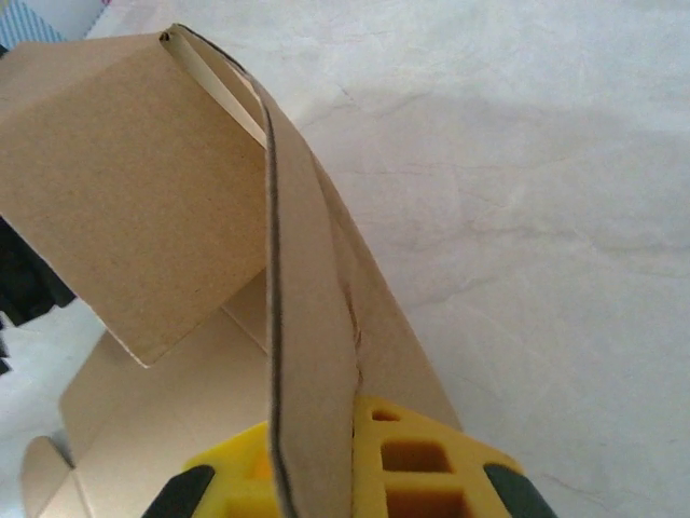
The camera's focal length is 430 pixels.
The distance separating the cardboard seen at [142, 183] from the fingertips is six centimetres.
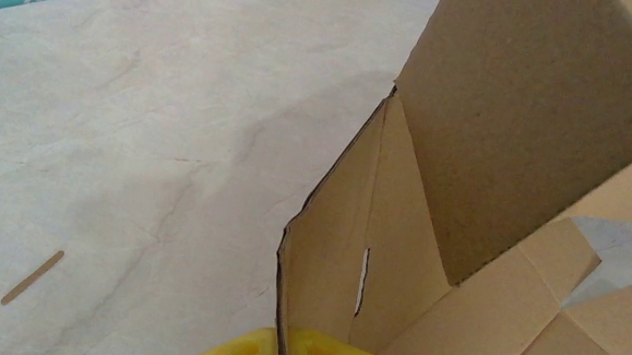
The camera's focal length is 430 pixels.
The distance separating the small wooden stick seen at [19, 288] from the fingertips is twenty centimetres.
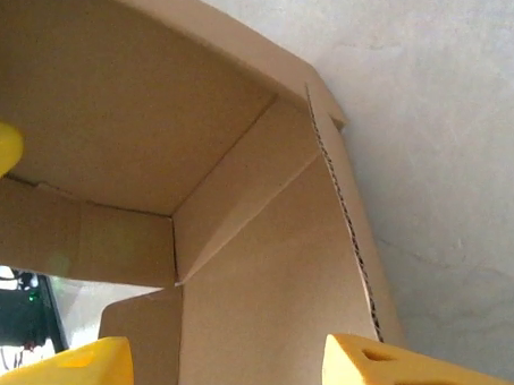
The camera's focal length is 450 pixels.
The distance separating the box seen at [183, 169] from the fingertips is eighteen centimetres.
